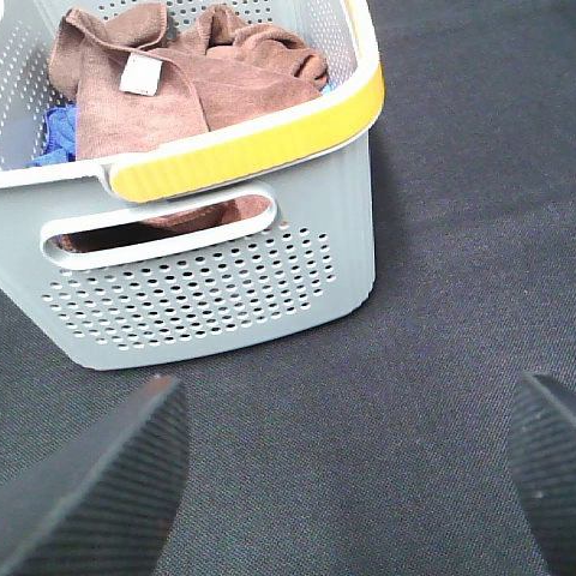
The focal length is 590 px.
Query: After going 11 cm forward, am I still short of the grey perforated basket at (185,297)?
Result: yes
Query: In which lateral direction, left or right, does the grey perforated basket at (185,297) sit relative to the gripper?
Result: left
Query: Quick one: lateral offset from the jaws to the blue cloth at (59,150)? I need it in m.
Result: left: 0.224 m
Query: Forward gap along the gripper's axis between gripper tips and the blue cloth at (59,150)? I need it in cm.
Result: 37.9 cm
